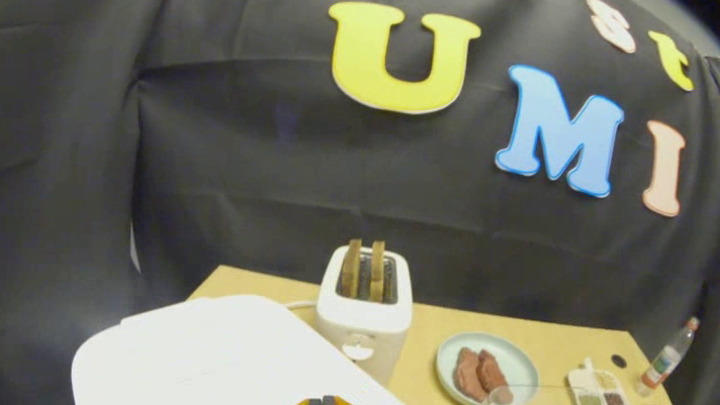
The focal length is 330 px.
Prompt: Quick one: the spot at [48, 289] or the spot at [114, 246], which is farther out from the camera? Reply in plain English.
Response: It's the spot at [114, 246].

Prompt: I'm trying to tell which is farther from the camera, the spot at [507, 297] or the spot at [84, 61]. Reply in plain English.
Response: The spot at [507, 297] is deeper.

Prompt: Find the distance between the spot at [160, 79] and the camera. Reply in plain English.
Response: About 0.701 m.

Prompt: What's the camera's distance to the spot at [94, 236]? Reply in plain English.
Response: Maybe 0.622 m.

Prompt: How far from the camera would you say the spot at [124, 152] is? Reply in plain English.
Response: Somewhere near 0.691 m.

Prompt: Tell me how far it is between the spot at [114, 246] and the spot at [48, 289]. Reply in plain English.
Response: 0.243 m

